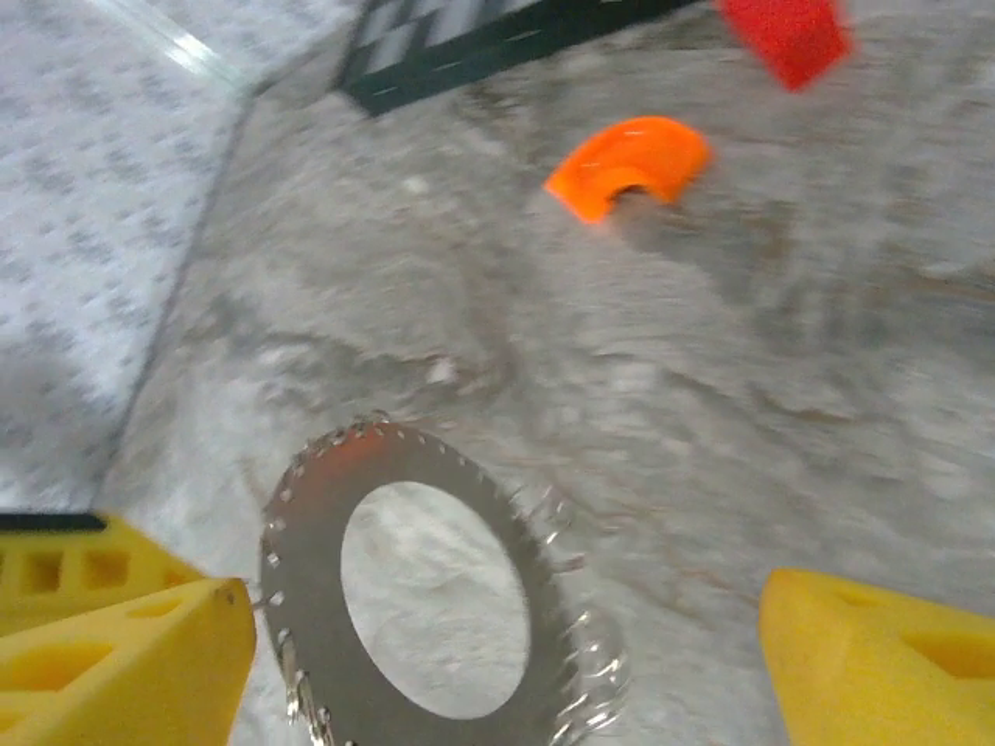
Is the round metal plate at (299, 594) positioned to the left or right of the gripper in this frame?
left
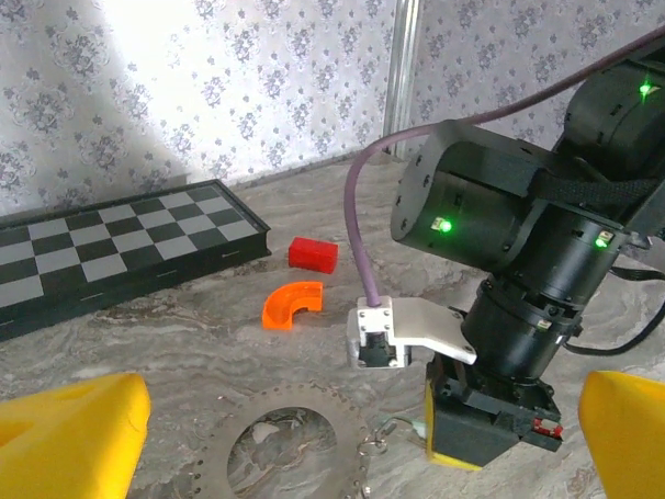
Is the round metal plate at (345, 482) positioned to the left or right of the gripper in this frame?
left
